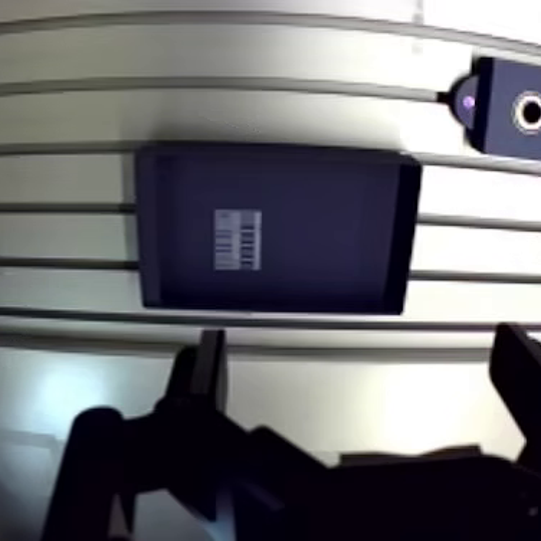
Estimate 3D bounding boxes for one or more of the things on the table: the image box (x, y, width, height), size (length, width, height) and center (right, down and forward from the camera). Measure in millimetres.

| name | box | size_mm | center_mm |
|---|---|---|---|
| dark blue bearing block | [135, 142, 285, 172] | [209, 137, 28] | [6, -29, 424] |

